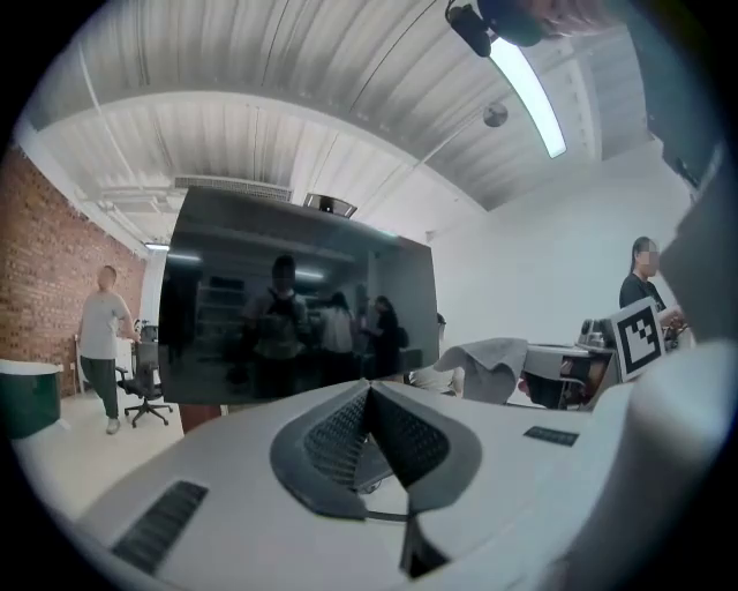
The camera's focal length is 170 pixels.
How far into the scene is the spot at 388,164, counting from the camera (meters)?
1.787
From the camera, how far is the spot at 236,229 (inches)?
21.1
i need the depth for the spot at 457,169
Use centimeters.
175.1
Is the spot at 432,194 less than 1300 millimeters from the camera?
Nope.
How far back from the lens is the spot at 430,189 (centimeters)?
219.5
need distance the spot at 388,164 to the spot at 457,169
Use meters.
0.870
